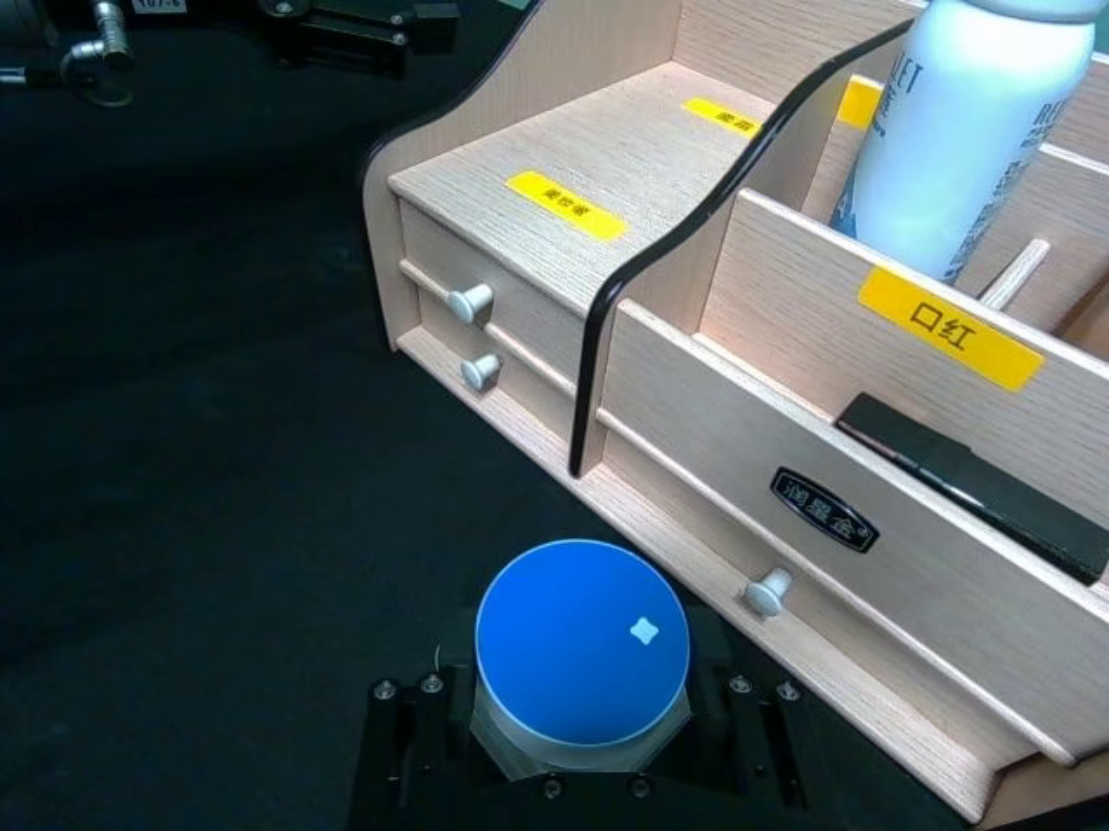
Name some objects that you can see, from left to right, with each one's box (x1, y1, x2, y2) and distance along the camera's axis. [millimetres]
wooden desk organizer: [364, 0, 1109, 821], 230 mm
light blue bottle: [830, 0, 1109, 282], 168 mm

